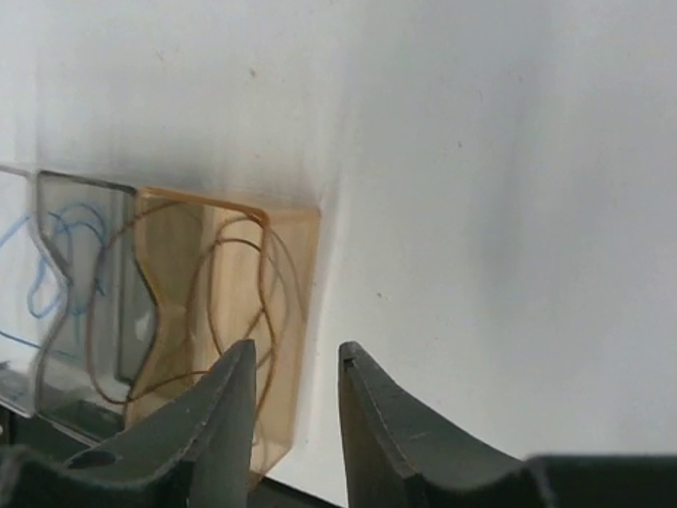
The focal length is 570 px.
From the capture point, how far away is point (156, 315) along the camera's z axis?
0.323 metres

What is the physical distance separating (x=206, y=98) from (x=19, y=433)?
1.085 ft

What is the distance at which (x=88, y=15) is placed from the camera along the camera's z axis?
0.371 meters

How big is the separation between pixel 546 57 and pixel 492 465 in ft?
0.775

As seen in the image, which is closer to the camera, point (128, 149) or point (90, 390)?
point (128, 149)

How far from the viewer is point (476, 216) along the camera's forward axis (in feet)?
0.934

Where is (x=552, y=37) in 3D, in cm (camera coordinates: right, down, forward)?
(9.4, -9.6, 26.2)

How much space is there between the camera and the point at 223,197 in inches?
13.56

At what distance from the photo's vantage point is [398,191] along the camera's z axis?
29.9cm

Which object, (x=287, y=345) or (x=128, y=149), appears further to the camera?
(x=128, y=149)

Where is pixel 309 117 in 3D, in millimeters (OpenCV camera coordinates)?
(-16, -74, 315)

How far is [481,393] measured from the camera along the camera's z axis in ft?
0.968

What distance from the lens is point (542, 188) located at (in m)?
0.271

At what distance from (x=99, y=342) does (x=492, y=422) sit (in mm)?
278

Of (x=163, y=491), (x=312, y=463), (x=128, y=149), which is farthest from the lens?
(x=128, y=149)

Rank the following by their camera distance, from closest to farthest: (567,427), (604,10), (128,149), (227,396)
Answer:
(227,396) < (604,10) < (567,427) < (128,149)

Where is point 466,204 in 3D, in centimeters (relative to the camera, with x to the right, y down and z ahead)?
(6.2, -2.4, 28.6)

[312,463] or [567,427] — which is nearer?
[567,427]

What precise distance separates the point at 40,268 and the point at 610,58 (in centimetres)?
39.6

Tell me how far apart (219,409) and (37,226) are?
0.287 m

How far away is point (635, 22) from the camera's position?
0.249 metres

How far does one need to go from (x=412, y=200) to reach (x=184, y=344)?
0.537 ft

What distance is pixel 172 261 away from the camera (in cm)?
32.4
